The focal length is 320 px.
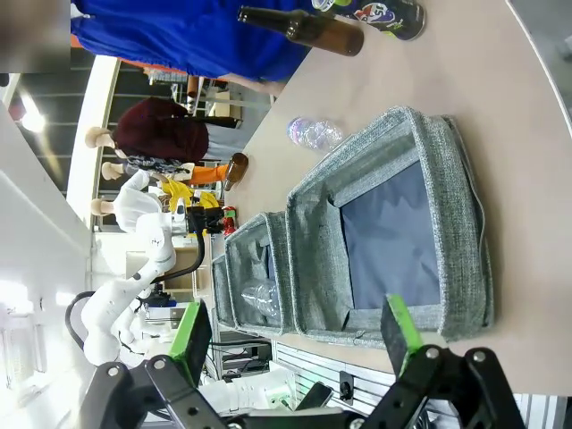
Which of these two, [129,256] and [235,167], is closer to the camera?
[235,167]

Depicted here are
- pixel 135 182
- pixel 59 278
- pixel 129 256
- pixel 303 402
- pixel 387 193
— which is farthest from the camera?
pixel 129 256

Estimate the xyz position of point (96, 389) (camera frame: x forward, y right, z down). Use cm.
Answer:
(7.9, -6.0, 5.3)

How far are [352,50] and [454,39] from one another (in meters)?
0.196

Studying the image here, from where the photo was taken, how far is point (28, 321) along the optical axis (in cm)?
234.0

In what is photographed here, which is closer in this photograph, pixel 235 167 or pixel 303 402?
pixel 303 402

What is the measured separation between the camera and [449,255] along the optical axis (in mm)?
233

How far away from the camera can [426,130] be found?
259 mm

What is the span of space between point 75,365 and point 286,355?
4226mm

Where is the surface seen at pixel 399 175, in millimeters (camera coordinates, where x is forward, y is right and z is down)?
(371, 136, -53)

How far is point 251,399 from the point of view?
0.950m

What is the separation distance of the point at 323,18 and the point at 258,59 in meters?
0.328

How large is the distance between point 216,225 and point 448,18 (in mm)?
934

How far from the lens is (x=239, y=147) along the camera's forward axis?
2407 millimetres

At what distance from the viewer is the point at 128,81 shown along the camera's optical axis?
5.536 meters

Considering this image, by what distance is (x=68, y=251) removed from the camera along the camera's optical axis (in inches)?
155.90

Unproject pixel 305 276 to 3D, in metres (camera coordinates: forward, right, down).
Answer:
(0.491, 0.028, 0.087)

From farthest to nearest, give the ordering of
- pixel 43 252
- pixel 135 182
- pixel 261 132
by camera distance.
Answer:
pixel 43 252
pixel 135 182
pixel 261 132

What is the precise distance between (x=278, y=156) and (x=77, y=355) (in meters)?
4.718

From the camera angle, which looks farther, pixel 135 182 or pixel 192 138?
pixel 135 182

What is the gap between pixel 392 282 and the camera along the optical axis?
0.385 meters

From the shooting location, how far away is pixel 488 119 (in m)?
0.261

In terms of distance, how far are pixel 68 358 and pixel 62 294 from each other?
2.878ft
